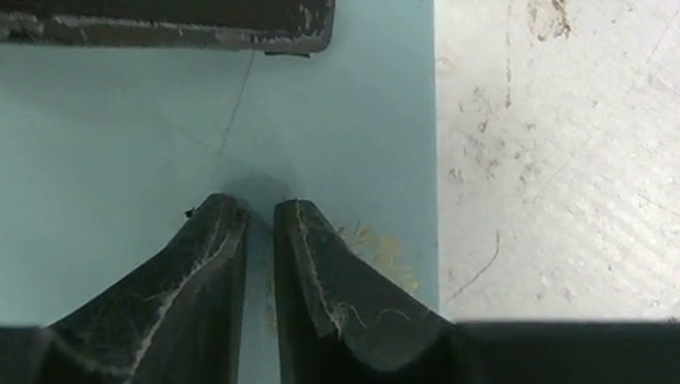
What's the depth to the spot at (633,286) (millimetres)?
169 mm
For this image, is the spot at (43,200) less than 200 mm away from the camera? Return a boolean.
true
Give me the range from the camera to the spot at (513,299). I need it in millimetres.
166 mm
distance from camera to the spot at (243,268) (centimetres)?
14.9 cm
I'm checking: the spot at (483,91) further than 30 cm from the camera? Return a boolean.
false
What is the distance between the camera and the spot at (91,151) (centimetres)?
14.6 cm
